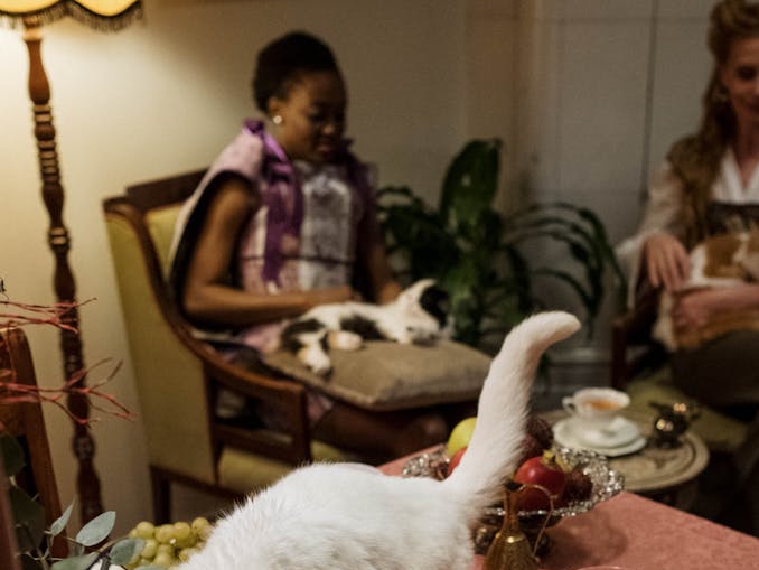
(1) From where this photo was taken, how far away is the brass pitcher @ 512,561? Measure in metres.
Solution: 2.058 m
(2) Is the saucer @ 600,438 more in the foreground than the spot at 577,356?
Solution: Yep
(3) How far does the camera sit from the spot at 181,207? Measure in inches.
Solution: 123.9 in
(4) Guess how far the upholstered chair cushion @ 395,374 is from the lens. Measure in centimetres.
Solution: 292.1 cm
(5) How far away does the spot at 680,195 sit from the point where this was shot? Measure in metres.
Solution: 3.501 m
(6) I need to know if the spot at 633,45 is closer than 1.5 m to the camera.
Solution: Nope
